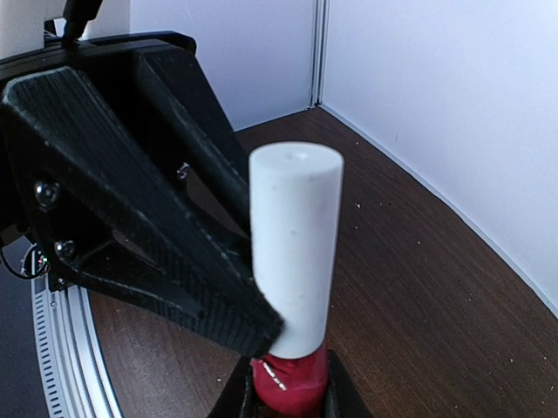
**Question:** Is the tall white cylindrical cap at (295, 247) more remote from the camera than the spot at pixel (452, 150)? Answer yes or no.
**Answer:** No.

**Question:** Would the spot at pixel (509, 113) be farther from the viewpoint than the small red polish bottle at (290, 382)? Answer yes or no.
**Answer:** Yes.

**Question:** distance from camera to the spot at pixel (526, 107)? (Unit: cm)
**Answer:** 36.6

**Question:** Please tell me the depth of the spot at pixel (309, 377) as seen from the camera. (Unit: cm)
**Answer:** 6.1

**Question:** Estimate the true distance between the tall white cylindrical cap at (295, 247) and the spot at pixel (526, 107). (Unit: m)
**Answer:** 0.550

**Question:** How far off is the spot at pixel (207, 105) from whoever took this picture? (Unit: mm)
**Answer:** 73

